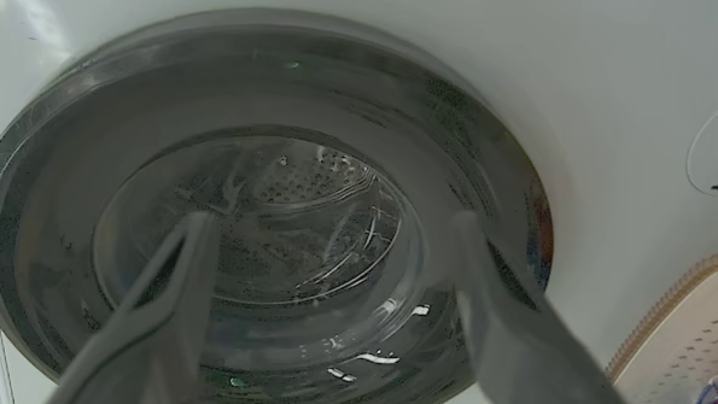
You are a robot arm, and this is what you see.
(1) If you measured from the camera, would the door seen at (281, 251) or the spot at pixel (377, 9) be closer?
Solution: The spot at pixel (377, 9) is in front.
(2) What's the distance from my viewpoint to the spot at pixel (290, 326)?
Solution: About 0.653 m from the camera.
(3) What depth would a depth sensor at the camera report for the spot at pixel (424, 300)?
Solution: The depth is 0.579 m.
